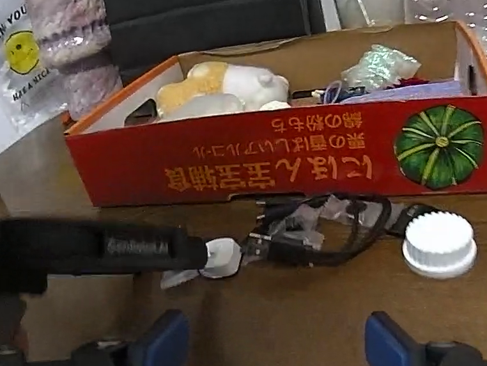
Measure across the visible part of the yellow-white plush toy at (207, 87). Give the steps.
Physical size ~ 13.6 cm
Endpoints: (159, 91), (287, 82)
Apparent size = sqrt((287 - 159)**2 + (91 - 82)**2) = 128 px
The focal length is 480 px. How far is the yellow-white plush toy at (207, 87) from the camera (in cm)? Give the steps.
Depth = focal length * physical size / apparent size = 480 * 13.6 / 128 = 51.0 cm
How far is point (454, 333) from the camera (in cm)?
21.0
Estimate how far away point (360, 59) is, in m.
0.489
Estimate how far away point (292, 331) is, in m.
0.234
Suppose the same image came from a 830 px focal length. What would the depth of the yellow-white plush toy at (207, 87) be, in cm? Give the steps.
Depth = focal length * physical size / apparent size = 830 * 13.6 / 128 = 88.2 cm
